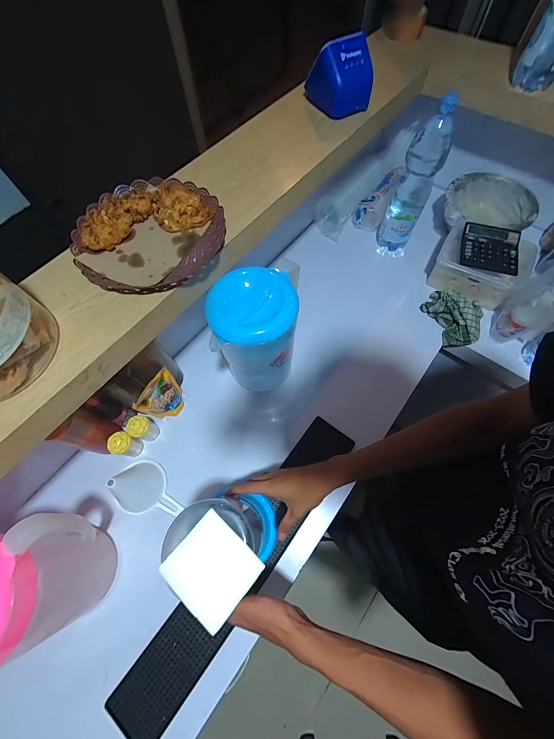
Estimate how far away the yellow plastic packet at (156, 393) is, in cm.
60.2
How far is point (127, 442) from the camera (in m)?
0.576
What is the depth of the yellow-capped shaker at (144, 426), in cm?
60.3
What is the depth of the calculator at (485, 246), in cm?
68.9
